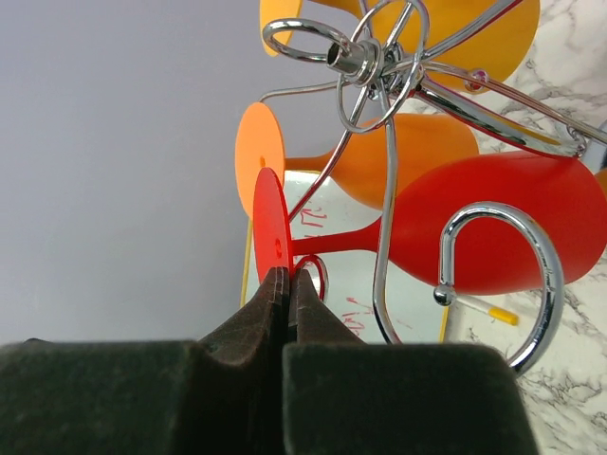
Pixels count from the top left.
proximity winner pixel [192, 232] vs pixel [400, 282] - Pixel [400, 282].
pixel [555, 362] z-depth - 38.2 centimeters.
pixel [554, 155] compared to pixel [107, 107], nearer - Pixel [554, 155].
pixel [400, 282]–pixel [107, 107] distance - 47.3 centimeters.
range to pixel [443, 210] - 17.0 centimeters.
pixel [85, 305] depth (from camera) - 55.2 centimeters.
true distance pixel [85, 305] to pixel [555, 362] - 61.4 centimeters.
